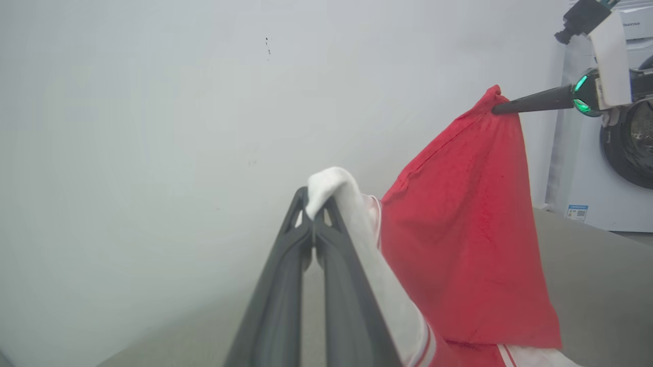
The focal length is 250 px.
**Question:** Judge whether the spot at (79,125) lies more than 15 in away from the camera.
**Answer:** yep

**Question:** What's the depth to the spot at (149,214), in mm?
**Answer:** about 560 mm

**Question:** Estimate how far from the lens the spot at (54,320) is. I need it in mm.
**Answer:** about 543 mm

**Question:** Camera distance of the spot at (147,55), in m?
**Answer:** about 0.497 m

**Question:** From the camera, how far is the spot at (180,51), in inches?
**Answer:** about 20.3 in

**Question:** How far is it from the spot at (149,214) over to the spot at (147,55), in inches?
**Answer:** about 13.5 in

